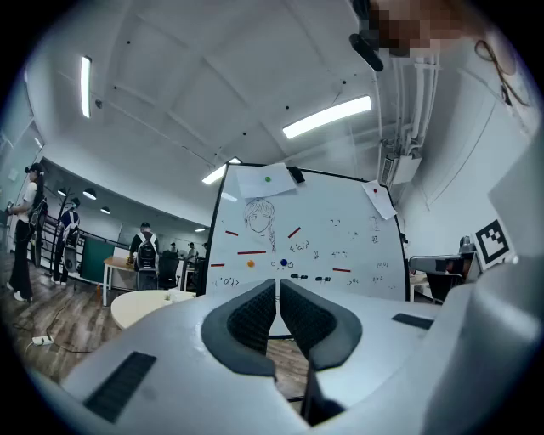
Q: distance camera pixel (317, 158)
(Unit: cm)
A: 282.0 cm
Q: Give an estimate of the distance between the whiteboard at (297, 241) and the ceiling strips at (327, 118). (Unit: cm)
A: 165.8 cm
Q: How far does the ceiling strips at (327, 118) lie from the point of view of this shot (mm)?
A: 1329 mm
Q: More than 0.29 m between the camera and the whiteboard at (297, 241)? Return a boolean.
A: true
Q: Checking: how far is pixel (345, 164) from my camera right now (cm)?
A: 283.2 cm
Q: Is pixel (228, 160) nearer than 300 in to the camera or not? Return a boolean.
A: true
